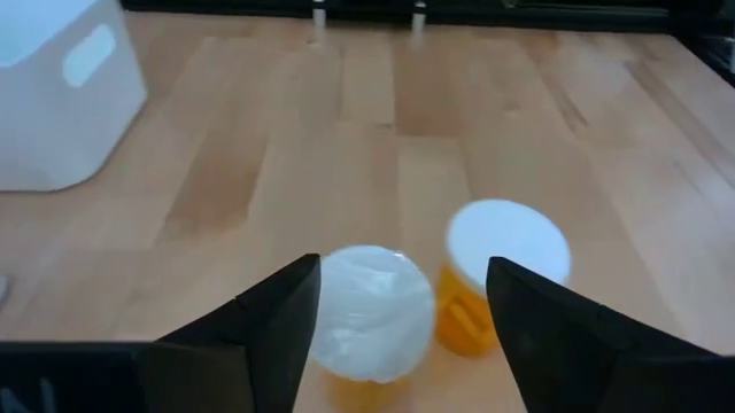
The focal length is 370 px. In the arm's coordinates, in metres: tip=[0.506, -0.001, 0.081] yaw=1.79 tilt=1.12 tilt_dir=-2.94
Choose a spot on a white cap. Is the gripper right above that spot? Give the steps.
White cap: pixel (498, 228)
Where the gripper would land: (404, 281)
Error right in the image ≈ 0.037 m
Error up in the image ≈ 0.029 m
Image right, in the arm's axes = (cos(yaw), sin(yaw)) = (cos(1.79), sin(1.79)) = (-0.217, 0.976)
Image up, in the arm's axes = (-sin(yaw), cos(yaw)) = (-0.976, -0.217)
Move = error right × image right + error up × image up = 0.037 × (-0.217, 0.976) + 0.029 × (-0.976, -0.217) = (-0.036, 0.030) m
Target = tip + move = (0.506, -0.001) + (-0.036, 0.030) = (0.470, 0.029) m
Length of the move = √((-0.036)² + 0.030²) = 0.047 m
Lined up (within 0.02 m)? 0.047 ≥ 0.02, so no
